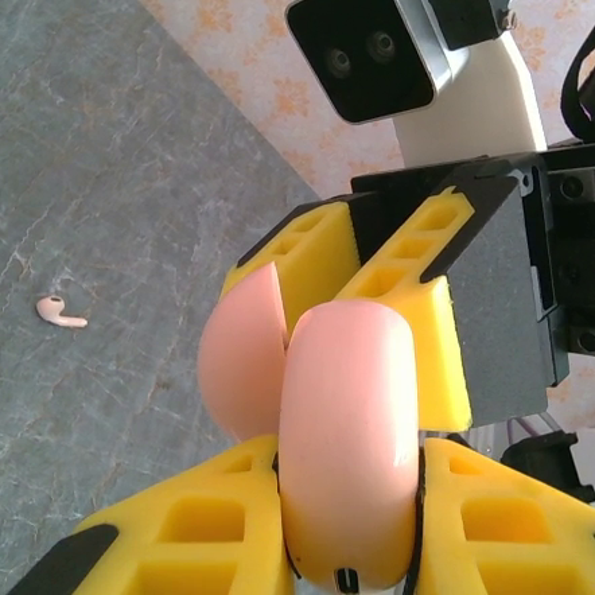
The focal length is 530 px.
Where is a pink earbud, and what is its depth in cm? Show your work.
Location: (49, 306)
Opposite edges: (42, 299), (74, 328)
Span in pixels = sqrt((74 - 42)^2 + (328 - 299)^2) = 43 px
Physical span ≈ 2.7 cm
Depth = focal length * physical span / span in pixels = 530 * 2.7 / 43 = 33.3 cm
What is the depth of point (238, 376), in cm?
11.1
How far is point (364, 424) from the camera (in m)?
0.068
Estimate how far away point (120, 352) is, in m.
0.366
